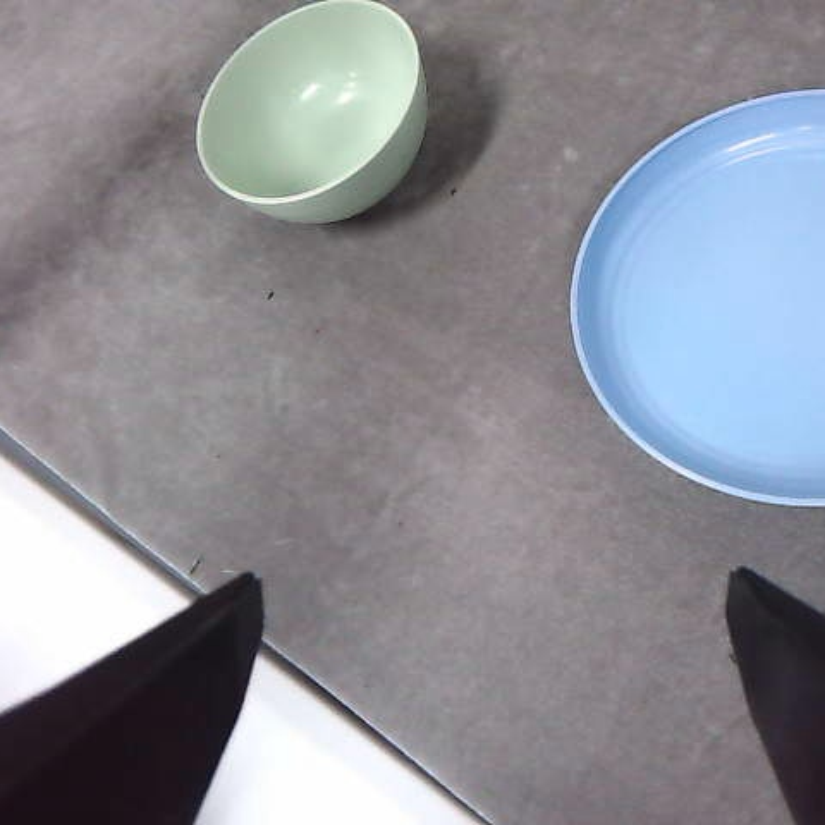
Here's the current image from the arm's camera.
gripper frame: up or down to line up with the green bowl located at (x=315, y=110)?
up
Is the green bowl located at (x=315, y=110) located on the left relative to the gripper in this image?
yes
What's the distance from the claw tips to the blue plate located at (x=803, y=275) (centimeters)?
29.2 centimeters
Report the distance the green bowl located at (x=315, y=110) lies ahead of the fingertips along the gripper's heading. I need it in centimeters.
41.6 centimeters
